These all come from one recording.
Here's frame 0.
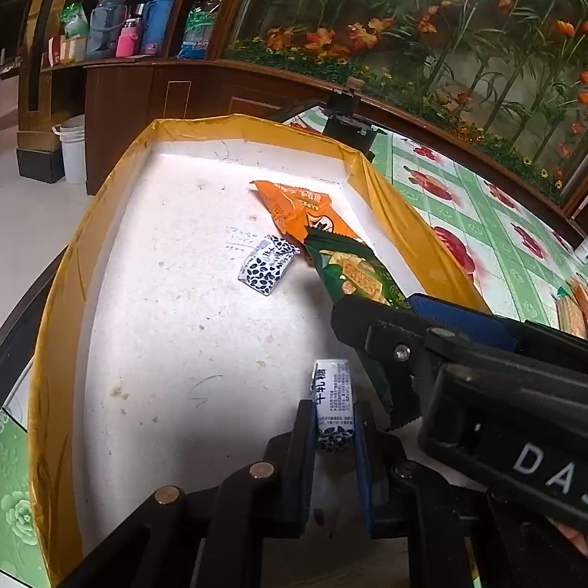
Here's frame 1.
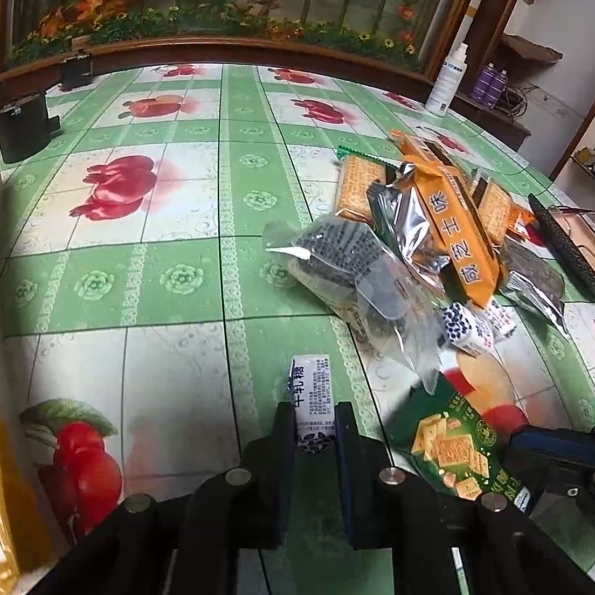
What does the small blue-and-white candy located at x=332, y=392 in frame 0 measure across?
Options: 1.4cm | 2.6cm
1.4cm
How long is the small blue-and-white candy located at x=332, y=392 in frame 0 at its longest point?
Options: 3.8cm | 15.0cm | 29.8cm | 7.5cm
3.8cm
